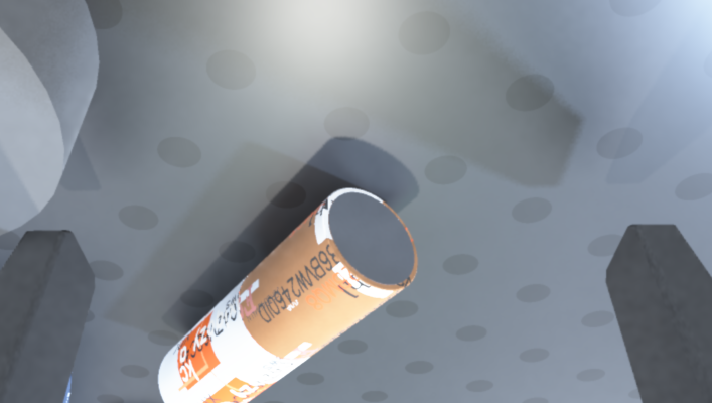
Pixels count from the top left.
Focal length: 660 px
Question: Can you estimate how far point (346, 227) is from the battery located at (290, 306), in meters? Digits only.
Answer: 0.018

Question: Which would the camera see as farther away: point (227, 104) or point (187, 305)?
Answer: point (187, 305)

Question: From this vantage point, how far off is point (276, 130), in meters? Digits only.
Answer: 0.111

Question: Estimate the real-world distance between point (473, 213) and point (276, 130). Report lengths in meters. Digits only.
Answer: 0.043

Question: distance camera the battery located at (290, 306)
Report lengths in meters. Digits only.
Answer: 0.118

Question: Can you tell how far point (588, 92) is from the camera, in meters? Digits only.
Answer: 0.106

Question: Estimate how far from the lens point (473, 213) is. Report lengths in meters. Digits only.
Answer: 0.128

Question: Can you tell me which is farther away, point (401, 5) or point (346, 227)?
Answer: point (346, 227)

